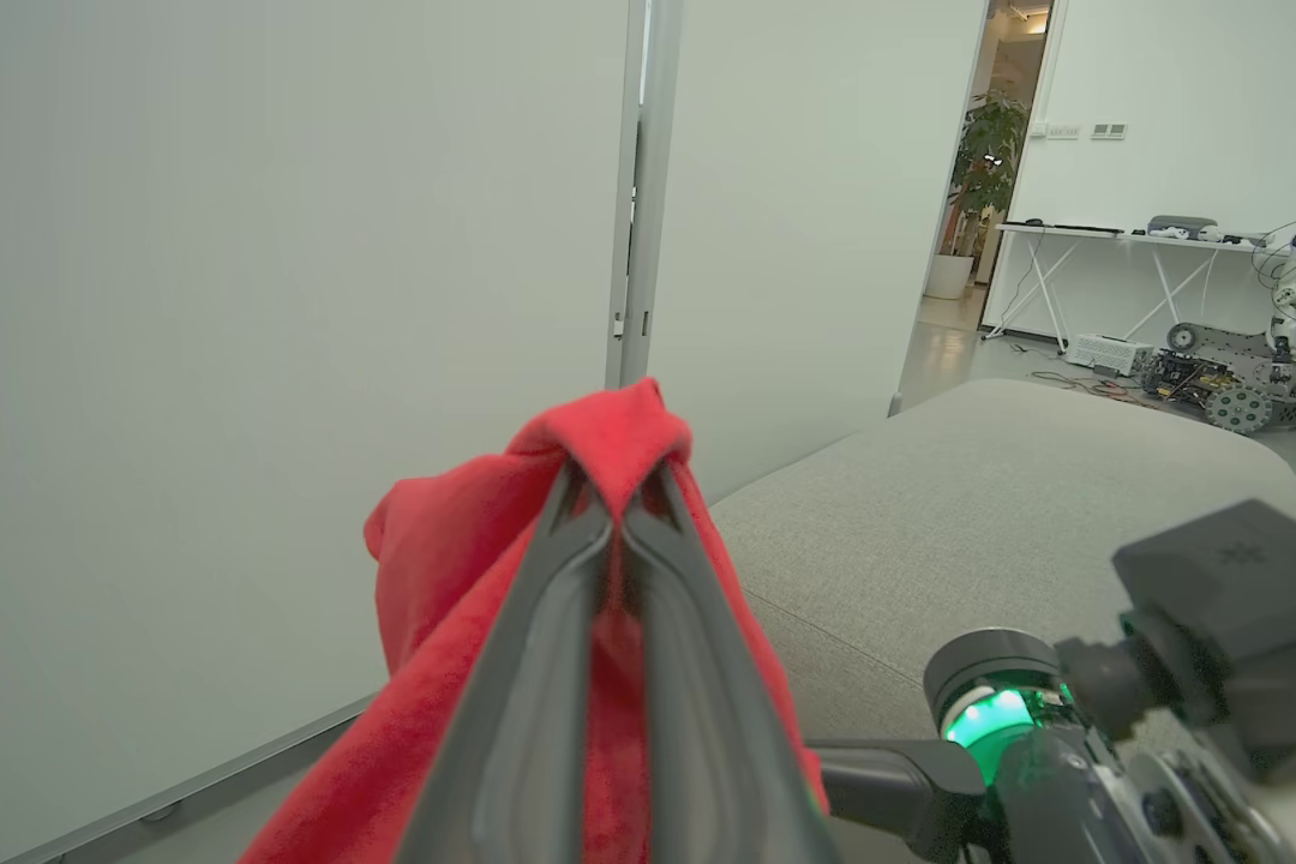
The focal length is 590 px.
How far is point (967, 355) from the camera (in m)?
3.525
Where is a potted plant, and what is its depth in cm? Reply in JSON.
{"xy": [983, 178], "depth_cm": 386.9}
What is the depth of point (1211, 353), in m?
2.691
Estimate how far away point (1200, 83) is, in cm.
274.4
